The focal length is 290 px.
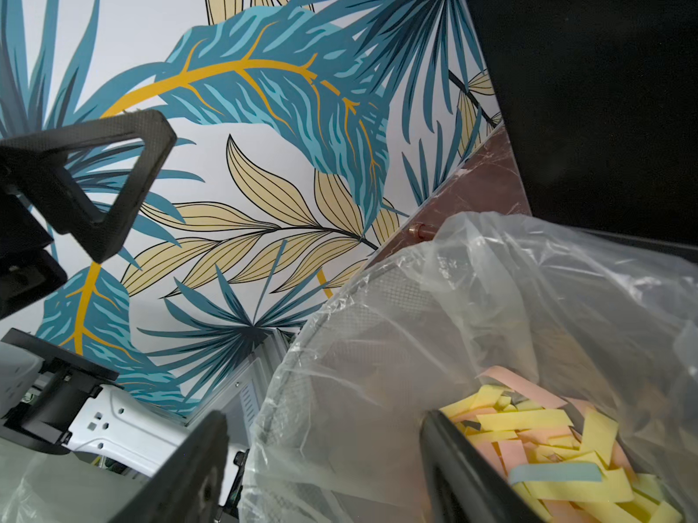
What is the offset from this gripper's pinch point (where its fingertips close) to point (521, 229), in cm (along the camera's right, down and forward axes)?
(9.7, -6.5, 6.7)

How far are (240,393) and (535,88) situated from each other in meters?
0.642

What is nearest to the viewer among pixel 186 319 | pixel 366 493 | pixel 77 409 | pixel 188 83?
pixel 366 493

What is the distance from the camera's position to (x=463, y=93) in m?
0.624

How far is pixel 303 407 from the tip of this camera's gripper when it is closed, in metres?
0.120

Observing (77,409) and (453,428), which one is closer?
(453,428)

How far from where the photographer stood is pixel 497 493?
0.066 m

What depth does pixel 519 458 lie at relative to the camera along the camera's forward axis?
0.930ft

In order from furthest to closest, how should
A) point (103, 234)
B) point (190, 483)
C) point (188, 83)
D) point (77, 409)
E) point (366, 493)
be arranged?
1. point (188, 83)
2. point (77, 409)
3. point (366, 493)
4. point (103, 234)
5. point (190, 483)

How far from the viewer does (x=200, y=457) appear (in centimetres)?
7.2

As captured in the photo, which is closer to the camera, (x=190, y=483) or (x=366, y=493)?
(x=190, y=483)

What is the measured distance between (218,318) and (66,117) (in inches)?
14.86

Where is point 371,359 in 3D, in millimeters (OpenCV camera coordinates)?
(17, 74, 242)

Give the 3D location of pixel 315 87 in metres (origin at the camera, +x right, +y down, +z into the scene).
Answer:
(-0.057, -0.267, 0.476)

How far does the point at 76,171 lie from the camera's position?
0.369 meters

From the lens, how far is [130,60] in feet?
1.148

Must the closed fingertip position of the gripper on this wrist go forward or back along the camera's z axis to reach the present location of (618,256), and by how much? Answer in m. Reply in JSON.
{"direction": "forward", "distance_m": 0.039}

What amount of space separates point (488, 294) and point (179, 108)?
448mm

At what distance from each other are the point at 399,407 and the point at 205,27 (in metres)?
0.492

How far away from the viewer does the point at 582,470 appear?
0.254 meters

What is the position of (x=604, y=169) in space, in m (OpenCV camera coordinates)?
(0.152, -0.052, 0.190)

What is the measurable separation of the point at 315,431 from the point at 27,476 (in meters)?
0.523

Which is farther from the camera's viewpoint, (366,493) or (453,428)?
(366,493)

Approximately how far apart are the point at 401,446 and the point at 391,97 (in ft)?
1.703

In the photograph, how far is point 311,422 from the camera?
207 millimetres

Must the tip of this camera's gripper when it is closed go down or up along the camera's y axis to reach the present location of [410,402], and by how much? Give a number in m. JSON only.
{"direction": "down", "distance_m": 0.076}

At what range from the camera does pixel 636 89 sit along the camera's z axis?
0.484 ft
